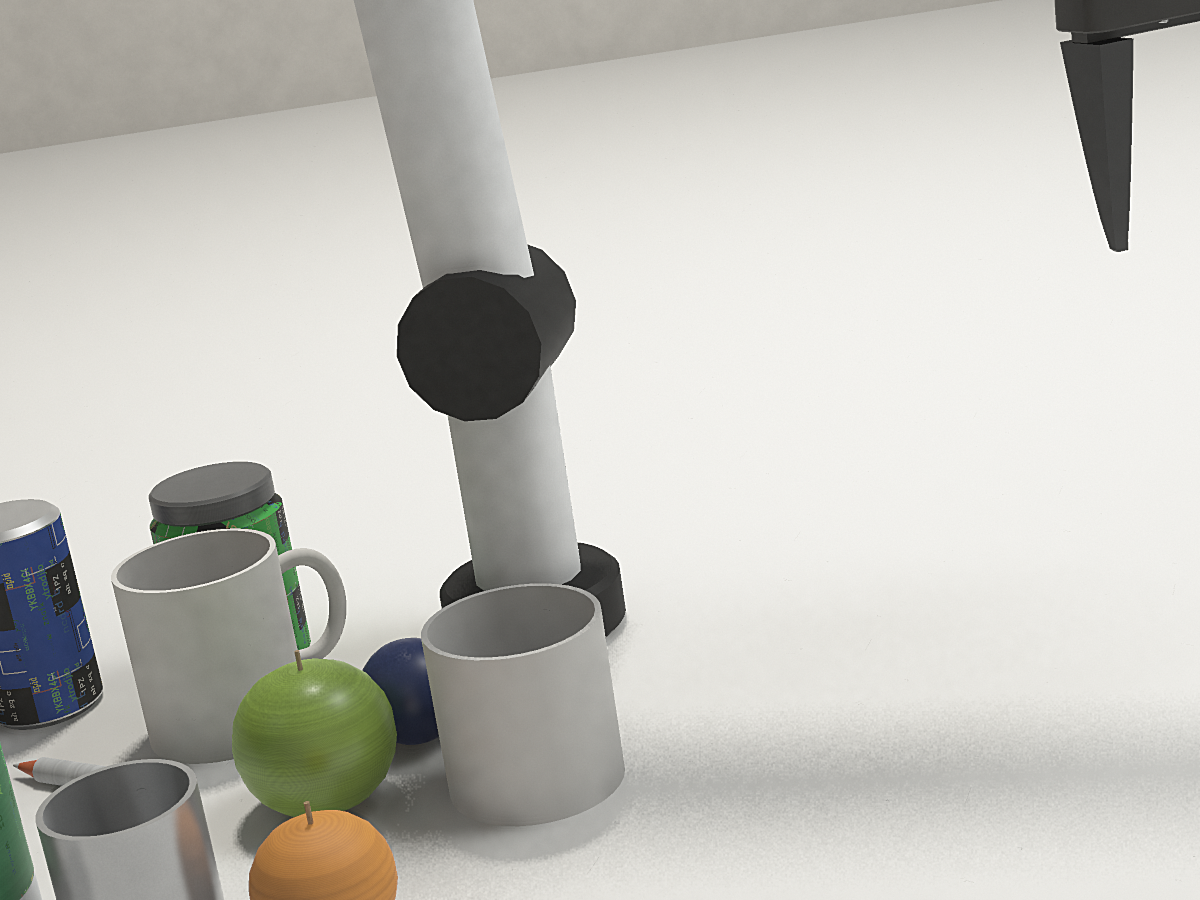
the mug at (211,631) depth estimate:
96.7 cm.
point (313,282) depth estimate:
215.5 cm.
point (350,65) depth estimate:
388.3 cm.
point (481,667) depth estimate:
85.4 cm.
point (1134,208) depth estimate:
193.7 cm.
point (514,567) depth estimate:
105.9 cm.
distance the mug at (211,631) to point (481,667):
18.8 cm.
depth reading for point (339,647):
111.5 cm.
